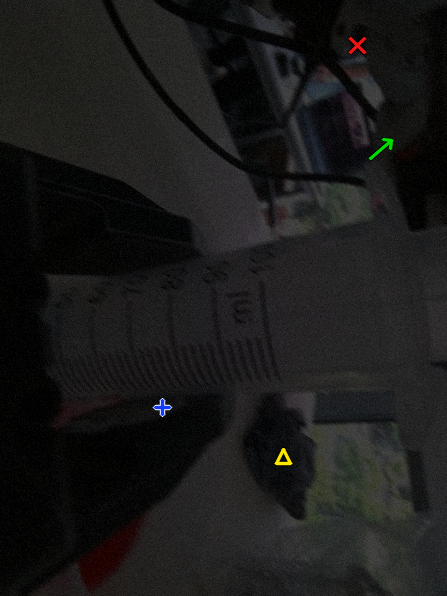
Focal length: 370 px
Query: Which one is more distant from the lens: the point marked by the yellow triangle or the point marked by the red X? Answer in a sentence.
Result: Comparing the point marked by the red X and the point marked by the yellow triangle, the more distant object is the point marked by the yellow triangle.
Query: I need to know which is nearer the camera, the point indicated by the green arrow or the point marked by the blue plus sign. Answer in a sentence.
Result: Looking at the point indicated by the green arrow and the point marked by the blue plus sign, the camera sits closer to the point marked by the blue plus sign.
